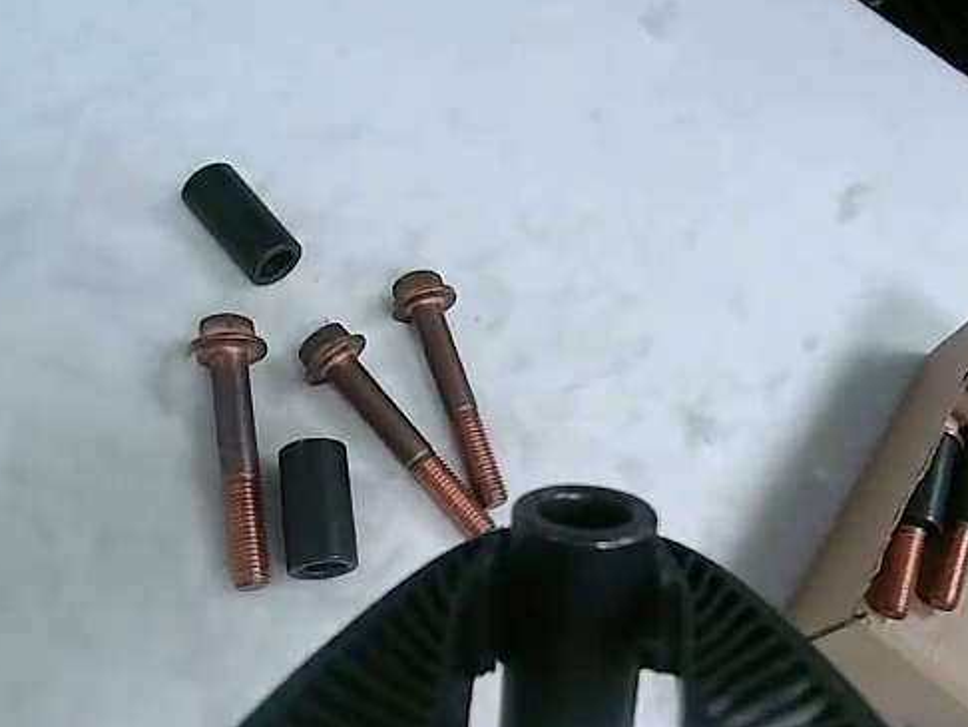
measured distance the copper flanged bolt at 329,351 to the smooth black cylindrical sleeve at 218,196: 6 centimetres.
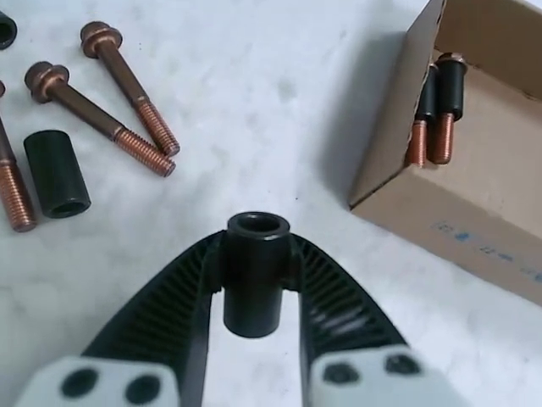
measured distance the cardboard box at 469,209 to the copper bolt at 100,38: 18 centimetres.
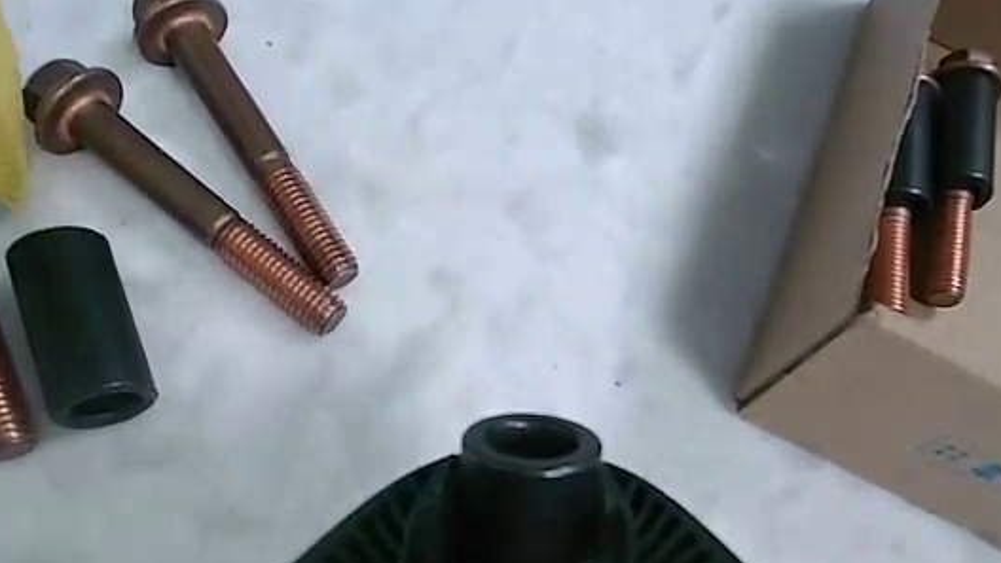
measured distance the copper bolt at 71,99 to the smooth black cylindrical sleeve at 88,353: 5 centimetres.
